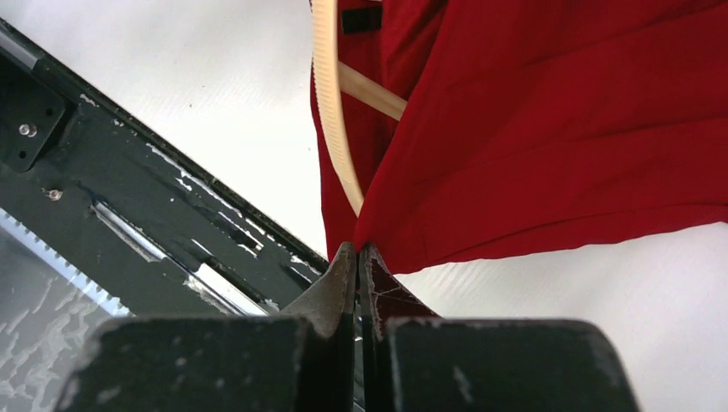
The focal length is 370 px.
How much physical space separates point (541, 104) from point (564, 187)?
54 mm

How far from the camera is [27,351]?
0.30 m

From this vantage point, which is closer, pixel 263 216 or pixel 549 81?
pixel 549 81

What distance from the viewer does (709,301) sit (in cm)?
24.2

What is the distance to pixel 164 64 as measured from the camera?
11.27 inches

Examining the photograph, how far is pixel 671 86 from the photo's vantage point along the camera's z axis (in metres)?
0.23

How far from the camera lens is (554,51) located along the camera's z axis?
230 mm

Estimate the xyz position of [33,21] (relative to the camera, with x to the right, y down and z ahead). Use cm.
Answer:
(-26.7, -15.1, 30.0)

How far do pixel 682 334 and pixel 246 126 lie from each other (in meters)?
0.33

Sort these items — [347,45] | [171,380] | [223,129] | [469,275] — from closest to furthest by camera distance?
[171,380] < [347,45] < [469,275] < [223,129]

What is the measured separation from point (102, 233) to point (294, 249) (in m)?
0.15

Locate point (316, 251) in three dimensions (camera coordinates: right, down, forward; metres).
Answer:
(-0.034, 0.033, 0.273)

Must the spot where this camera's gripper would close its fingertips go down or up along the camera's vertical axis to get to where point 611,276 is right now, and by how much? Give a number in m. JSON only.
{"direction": "down", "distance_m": 0.030}

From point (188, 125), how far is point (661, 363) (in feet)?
1.23

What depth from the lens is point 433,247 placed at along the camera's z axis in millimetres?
241

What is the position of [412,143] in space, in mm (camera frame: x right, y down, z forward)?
(30, -38, 224)

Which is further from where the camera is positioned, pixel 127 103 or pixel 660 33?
pixel 127 103

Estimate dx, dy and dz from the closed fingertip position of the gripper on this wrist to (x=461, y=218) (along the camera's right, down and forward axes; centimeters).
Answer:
(6.5, -1.0, 8.9)

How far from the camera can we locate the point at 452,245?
241 millimetres

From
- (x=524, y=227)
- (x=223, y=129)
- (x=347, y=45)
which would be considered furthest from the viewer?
(x=223, y=129)

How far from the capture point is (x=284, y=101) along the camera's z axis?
0.903 ft

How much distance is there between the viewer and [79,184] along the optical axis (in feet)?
0.95

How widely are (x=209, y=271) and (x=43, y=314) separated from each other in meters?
0.14

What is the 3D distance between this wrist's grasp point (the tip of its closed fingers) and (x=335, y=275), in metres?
0.05

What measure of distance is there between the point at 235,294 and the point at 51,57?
0.803ft

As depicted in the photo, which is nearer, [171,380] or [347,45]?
[171,380]

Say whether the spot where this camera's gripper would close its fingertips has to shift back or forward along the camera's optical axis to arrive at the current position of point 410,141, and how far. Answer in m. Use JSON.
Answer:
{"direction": "forward", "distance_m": 0.072}
